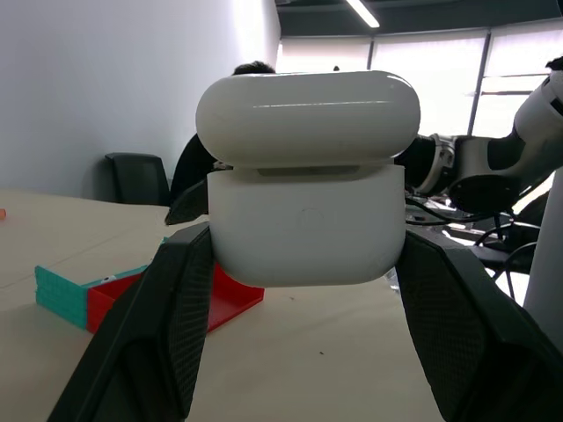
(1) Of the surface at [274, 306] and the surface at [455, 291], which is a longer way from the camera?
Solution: The surface at [274, 306], I'd say.
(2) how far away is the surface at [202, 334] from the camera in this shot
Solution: I'd estimate 8.1 centimetres.
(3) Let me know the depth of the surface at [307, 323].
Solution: I'd say 35.4 centimetres.
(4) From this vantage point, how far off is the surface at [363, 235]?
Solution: Depth: 8.5 centimetres.
